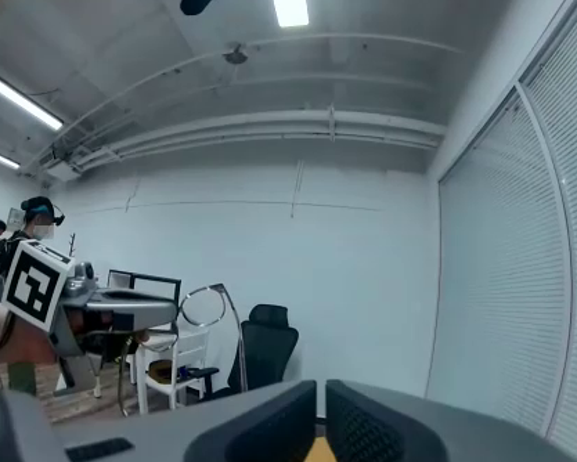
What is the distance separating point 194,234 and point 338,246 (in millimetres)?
1581

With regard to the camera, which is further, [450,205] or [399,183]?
[399,183]

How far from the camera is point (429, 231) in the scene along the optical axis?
5.470ft

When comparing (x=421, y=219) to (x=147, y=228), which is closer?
(x=421, y=219)

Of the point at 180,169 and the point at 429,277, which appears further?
the point at 180,169

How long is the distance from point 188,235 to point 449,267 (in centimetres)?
255.7

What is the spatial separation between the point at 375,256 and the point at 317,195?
0.842 m

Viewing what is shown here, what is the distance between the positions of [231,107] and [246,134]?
89.2 centimetres

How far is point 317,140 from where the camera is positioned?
2390 millimetres

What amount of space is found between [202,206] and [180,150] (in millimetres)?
1135

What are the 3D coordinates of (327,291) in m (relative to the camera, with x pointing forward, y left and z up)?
(1.790, -0.344, -0.535)

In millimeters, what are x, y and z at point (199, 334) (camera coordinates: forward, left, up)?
(1494, 731, -786)

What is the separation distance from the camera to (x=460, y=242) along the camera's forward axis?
3.790ft

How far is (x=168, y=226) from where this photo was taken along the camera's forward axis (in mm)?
2468

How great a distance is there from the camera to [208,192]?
2.473 m

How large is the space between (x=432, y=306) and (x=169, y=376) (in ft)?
7.188

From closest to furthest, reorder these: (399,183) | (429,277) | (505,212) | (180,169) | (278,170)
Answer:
(505,212)
(429,277)
(399,183)
(278,170)
(180,169)

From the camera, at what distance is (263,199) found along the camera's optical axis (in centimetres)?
225.9

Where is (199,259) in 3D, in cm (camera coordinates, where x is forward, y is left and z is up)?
(220.3, 95.9, -27.9)

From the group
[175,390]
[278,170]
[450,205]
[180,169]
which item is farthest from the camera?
[180,169]

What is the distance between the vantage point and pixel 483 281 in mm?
827

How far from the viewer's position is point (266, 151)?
248.4cm

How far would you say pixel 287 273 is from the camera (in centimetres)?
193.3
